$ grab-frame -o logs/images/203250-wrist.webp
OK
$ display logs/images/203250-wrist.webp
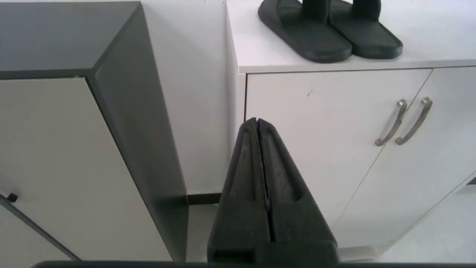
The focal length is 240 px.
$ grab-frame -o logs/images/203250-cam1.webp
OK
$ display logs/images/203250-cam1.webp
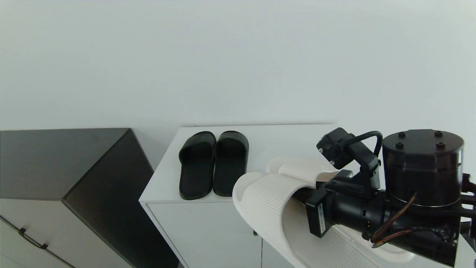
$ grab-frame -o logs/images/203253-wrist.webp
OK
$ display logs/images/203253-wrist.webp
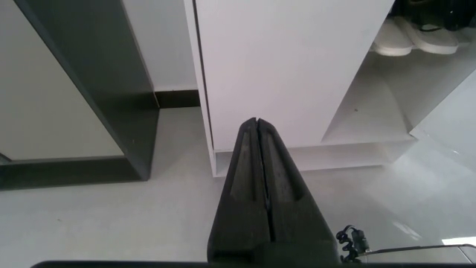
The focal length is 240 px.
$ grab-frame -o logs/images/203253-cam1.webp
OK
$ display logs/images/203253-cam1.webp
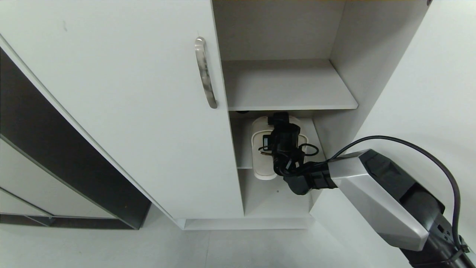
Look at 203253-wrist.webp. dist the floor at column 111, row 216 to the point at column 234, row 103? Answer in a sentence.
The floor at column 111, row 216 and the point at column 234, row 103 sit about 37.7 cm from each other.
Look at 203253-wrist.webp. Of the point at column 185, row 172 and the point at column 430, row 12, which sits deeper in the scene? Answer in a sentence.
Of the point at column 185, row 172 and the point at column 430, row 12, the camera is farther from the point at column 185, row 172.
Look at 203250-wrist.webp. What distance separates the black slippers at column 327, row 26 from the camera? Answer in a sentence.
From where the picture was taken, the black slippers at column 327, row 26 are about 28.6 cm away.
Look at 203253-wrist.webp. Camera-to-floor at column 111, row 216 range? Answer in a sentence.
The floor at column 111, row 216 sits 51.9 cm from the camera.
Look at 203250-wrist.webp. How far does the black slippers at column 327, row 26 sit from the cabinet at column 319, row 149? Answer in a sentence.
Measured in 3D, the distance from the cabinet at column 319, row 149 to the black slippers at column 327, row 26 is 16.3 cm.
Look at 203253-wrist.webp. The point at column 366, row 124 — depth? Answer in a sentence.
From where the picture was taken, the point at column 366, row 124 is about 51.8 cm away.
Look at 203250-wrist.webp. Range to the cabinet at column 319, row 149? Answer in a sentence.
The camera's distance to the cabinet at column 319, row 149 comes out to 35.0 cm.
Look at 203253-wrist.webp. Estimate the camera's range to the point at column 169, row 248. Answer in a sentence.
The point at column 169, row 248 is at a depth of 48.8 cm.
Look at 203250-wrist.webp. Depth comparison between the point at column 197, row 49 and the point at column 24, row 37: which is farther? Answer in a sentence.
Between the point at column 197, row 49 and the point at column 24, row 37, the more distant from the lens is the point at column 197, row 49.
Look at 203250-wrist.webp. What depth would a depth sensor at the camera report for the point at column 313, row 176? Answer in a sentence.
The camera sees the point at column 313, row 176 at a depth of 40.0 cm.
